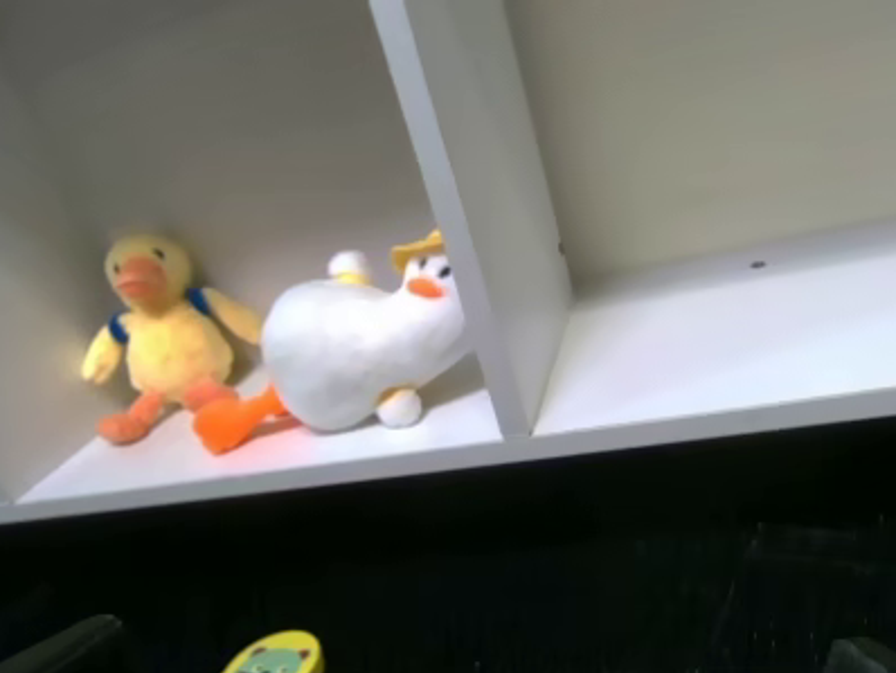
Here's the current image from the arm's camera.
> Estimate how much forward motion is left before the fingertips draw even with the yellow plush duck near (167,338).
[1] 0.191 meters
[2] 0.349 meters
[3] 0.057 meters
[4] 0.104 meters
2
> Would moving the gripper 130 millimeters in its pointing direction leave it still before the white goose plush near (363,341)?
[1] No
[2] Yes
2
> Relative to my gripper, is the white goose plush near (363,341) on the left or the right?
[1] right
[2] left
2
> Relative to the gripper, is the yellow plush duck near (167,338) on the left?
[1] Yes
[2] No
1
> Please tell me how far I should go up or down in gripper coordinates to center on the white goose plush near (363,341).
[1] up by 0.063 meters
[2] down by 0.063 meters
2
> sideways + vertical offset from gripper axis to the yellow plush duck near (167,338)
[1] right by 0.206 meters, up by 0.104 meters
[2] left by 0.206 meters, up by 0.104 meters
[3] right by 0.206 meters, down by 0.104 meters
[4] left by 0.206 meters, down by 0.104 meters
4
